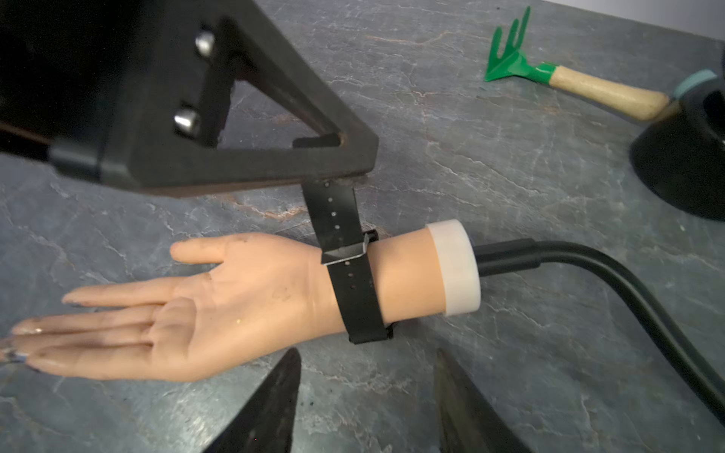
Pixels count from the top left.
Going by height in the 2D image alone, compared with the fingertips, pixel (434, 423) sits lower.
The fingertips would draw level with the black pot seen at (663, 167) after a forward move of 12.6 cm.
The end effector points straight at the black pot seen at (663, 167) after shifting 22.3 cm to the right and 3.7 cm up.
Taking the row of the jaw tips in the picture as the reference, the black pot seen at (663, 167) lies above it.
